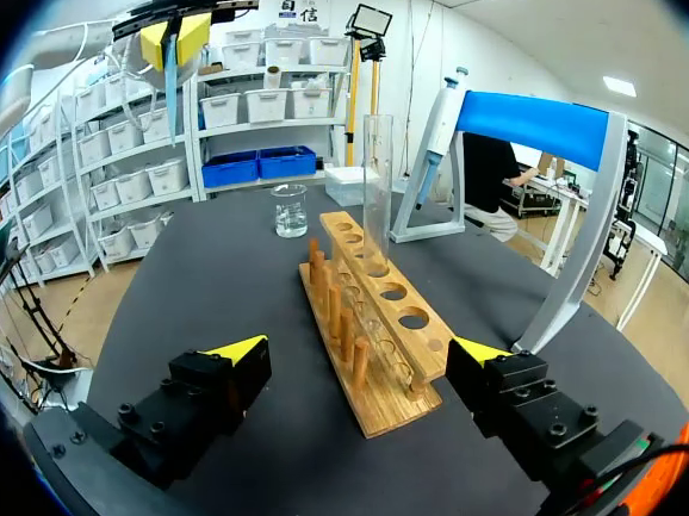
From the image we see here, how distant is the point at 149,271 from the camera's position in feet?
1.125

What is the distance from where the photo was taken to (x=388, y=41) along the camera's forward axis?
179.2 centimetres

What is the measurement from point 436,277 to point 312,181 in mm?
2063

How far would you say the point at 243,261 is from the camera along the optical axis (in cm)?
37.7

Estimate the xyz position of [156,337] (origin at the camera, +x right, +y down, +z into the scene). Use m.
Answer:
(-0.229, 0.097, 0.231)

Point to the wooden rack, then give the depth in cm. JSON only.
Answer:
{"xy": [373, 330], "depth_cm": 24.3}

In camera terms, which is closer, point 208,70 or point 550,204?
point 208,70

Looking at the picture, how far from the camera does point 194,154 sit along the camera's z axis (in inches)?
57.49

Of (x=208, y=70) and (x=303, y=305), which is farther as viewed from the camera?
(x=208, y=70)

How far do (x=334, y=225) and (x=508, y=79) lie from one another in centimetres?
398.8

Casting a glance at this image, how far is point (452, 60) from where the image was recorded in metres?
2.058

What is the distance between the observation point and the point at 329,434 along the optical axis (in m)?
0.163

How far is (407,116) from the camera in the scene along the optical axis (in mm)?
2289

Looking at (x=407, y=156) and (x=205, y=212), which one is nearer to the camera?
(x=205, y=212)

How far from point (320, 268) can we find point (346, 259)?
0.120ft

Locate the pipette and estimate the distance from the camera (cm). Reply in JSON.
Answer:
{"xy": [447, 114], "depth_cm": 28.5}

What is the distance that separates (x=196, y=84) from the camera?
118.5 cm

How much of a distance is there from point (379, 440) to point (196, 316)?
248 millimetres

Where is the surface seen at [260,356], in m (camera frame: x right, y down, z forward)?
(-0.037, 0.043, 0.099)

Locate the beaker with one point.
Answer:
[289, 211]
